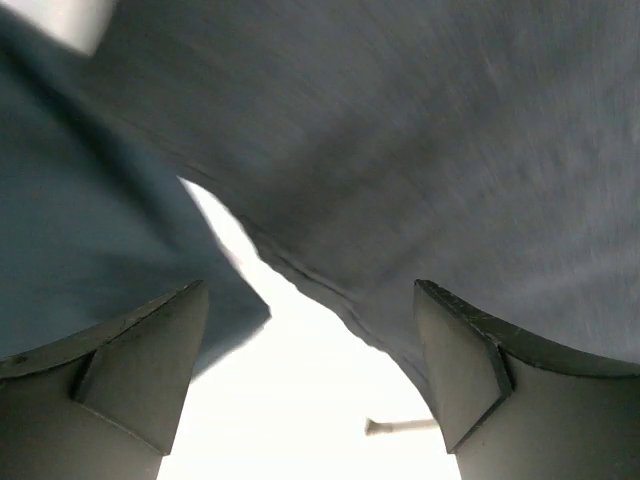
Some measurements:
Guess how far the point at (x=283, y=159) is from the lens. Around 224 millimeters.
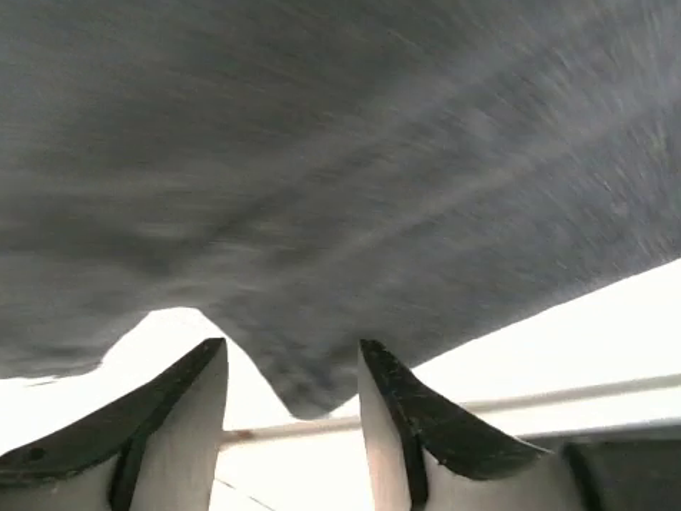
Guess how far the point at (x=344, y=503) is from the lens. Around 398 millimeters.
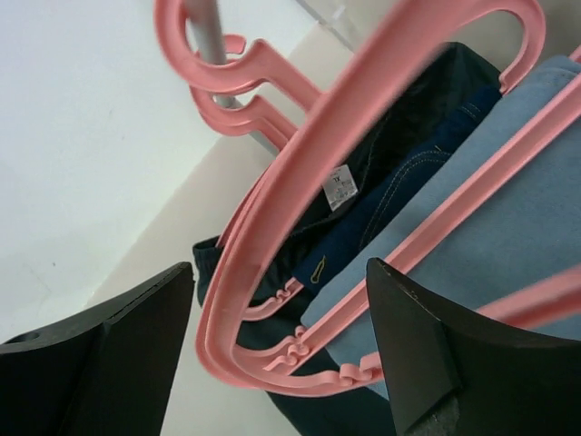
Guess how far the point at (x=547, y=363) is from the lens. Around 45 millimeters.
